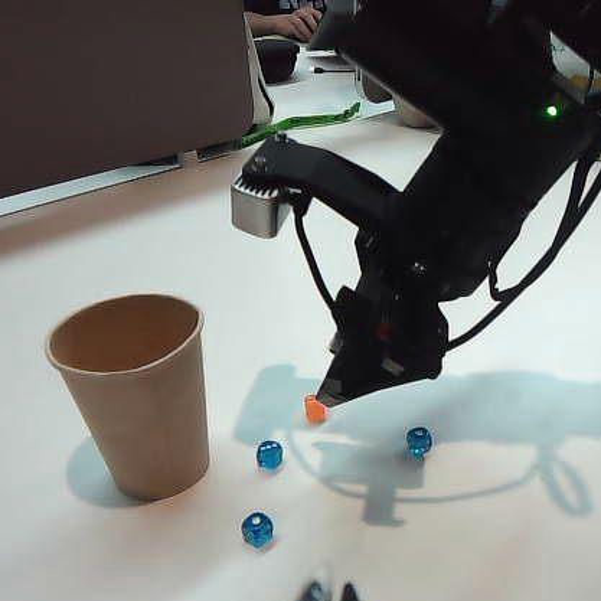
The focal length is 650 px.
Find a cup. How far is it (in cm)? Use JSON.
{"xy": [137, 394], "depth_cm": 30.6}
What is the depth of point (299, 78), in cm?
126.9
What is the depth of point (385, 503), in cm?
35.6
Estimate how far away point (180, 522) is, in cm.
34.5
